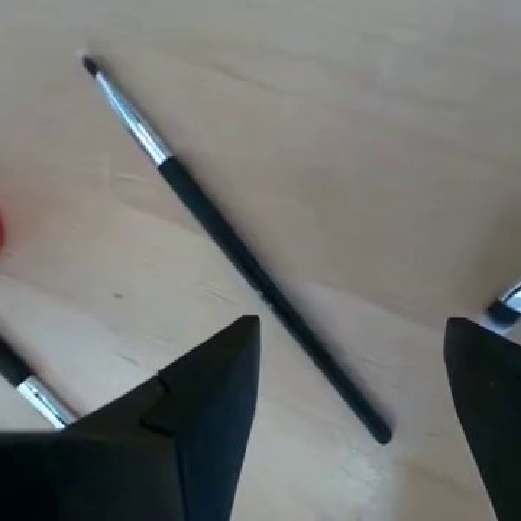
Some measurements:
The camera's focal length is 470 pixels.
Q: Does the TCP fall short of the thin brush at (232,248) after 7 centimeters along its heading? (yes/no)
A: no
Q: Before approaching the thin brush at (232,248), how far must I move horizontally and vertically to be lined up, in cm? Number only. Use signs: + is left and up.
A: [3.4, 1.1]
